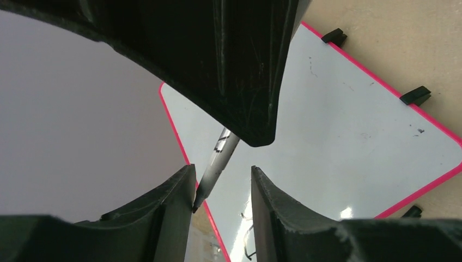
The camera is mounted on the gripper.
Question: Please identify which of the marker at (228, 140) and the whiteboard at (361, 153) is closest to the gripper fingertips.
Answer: The marker

